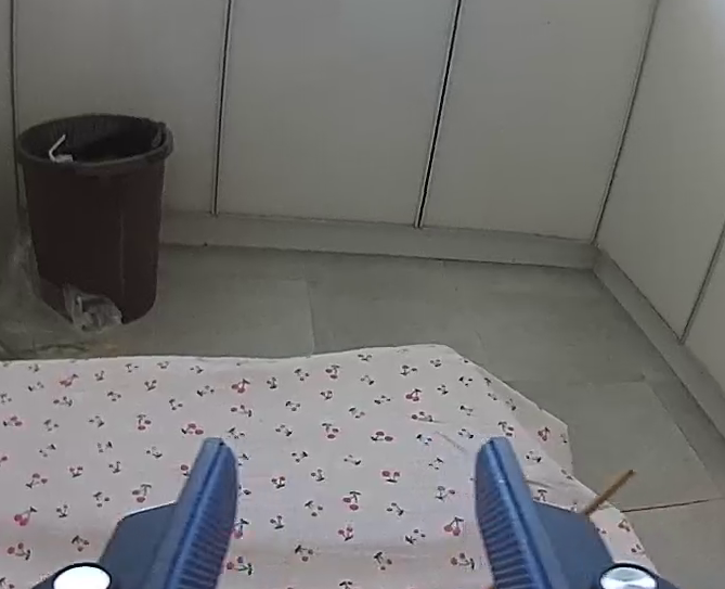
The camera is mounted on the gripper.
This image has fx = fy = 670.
The cherry-print cloth located at [100, 453] and the point at [23, 49] differ in depth, and the closer of them is the cherry-print cloth located at [100, 453].
Measured from the camera, the brown waste bin located at [93, 210] is 36 in away.
From the brown waste bin located at [93, 210] to the cherry-print cloth located at [100, 453] it is 21 in.
The point at [233, 369] lies at a distance from the point at [23, 49] of about 33 in.
